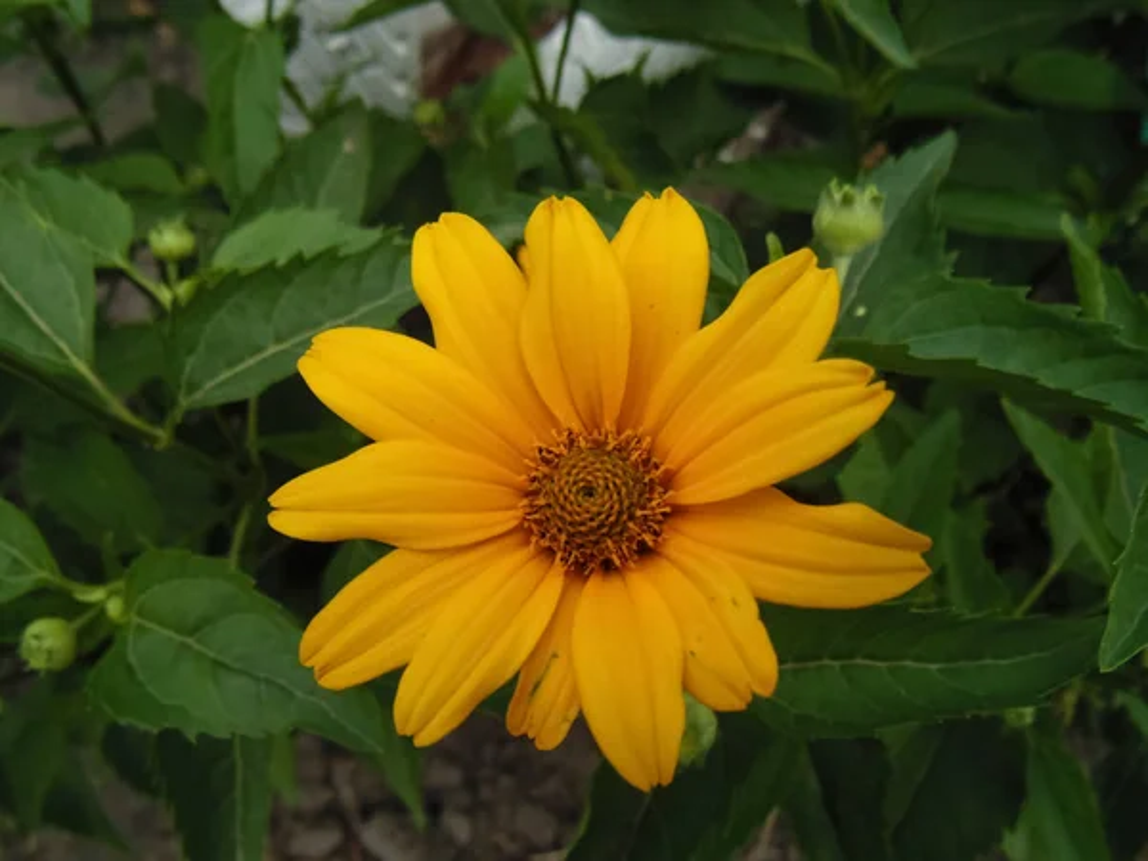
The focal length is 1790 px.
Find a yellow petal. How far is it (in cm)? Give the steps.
Pixel: (804, 550)
Opposite edges: (666, 527), (927, 569)
Size in pixels = √((927 − 666)² + (569 − 527)²) = 264 px
Physical size ≈ 2.8 cm
Distance from the camera = focal length × physical size / size in pixels = 1790 × 2.8 / 264 = 19.0 cm
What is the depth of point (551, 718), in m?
0.193
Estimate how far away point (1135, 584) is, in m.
0.195
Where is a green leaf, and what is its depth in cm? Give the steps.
Pixel: (913, 664)
Opposite edges: (752, 706), (1093, 653)
Size in pixels = √((1093 − 752)² + (706 − 653)²) = 345 px
Physical size ≈ 4.2 cm
Distance from the camera = focal length × physical size / size in pixels = 1790 × 4.2 / 345 = 21.8 cm
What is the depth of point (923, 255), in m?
0.238
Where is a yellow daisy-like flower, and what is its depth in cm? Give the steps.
Pixel: (586, 483)
Opposite edges: (305, 638), (867, 374)
Size in pixels = √((867 − 305)² + (638 − 374)²) = 621 px
Physical size ≈ 6.9 cm
Distance from the camera = focal length × physical size / size in pixels = 1790 × 6.9 / 621 = 19.9 cm
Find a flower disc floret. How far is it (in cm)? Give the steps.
Pixel: (596, 500)
Opposite edges: (525, 525), (664, 475)
Size in pixels = √((664 − 525)² + (525 − 475)²) = 148 px
Physical size ≈ 1.7 cm
Distance from the camera = focal length × physical size / size in pixels = 1790 × 1.7 / 148 = 20.6 cm
